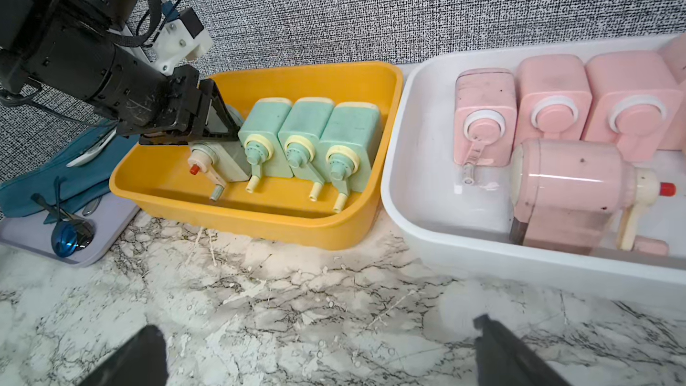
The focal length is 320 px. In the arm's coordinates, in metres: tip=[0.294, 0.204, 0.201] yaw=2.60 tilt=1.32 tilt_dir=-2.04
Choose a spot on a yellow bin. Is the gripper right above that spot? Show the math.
Yellow bin: at (269, 227)
Going straight down, the gripper lands: below the image
Gap right in the image ≈ -0.090 m
Gap up in the image ≈ 0.158 m
Image right, in the arm's axes = (cos(yaw), sin(yaw)) = (cos(2.60), sin(2.60)) = (-0.857, 0.516)
Image up, in the arm's axes = (-sin(yaw), cos(yaw)) = (-0.516, -0.857)
Move = gap right · image right + gap up · image up = -0.090 · (-0.857, 0.516) + 0.158 · (-0.516, -0.857) = (-0.004, -0.182) m
Goal = tip + move = (0.294, 0.204) + (-0.004, -0.182) = (0.290, 0.022) m
Distance to move = √((-0.004)² + (-0.182)²) = 0.182 m
Lined up (within 0.02 m)? 0.182 ≥ 0.02, so no
